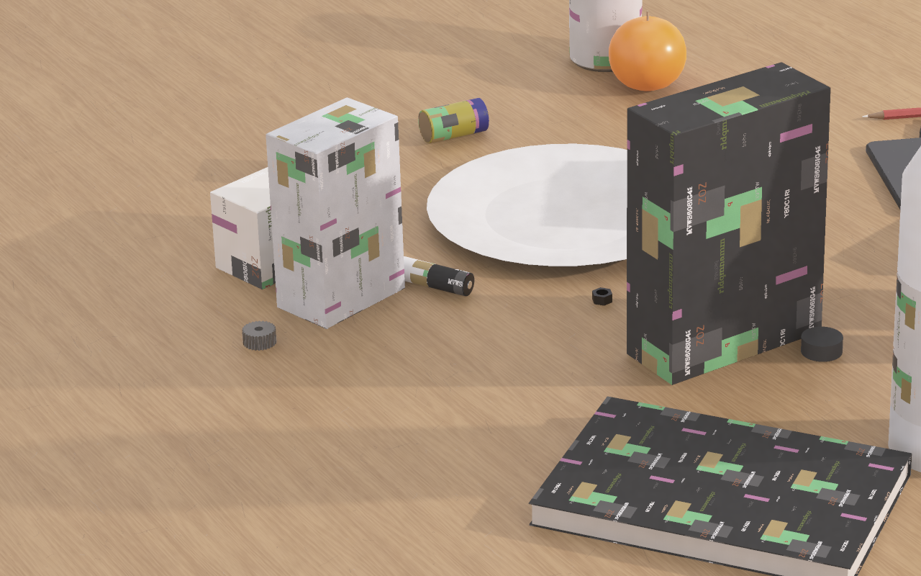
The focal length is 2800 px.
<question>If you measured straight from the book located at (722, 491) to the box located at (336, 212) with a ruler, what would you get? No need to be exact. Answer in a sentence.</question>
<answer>The actual distance between the book located at (722, 491) and the box located at (336, 212) is close to 0.4 m.</answer>
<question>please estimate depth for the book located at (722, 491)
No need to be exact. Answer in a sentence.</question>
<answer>The book located at (722, 491) lies at roughly 2.1 m from the camera.</answer>
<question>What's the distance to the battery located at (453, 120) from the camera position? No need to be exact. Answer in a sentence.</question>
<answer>Along the camera's viewing axis, the battery located at (453, 120) is 2.7 m out.</answer>
